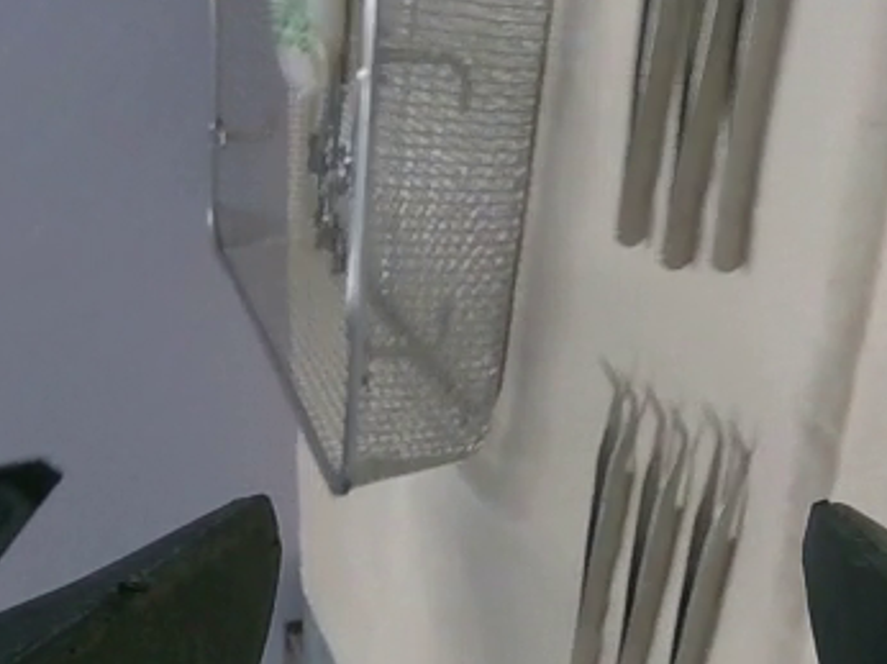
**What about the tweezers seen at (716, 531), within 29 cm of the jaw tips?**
Yep.

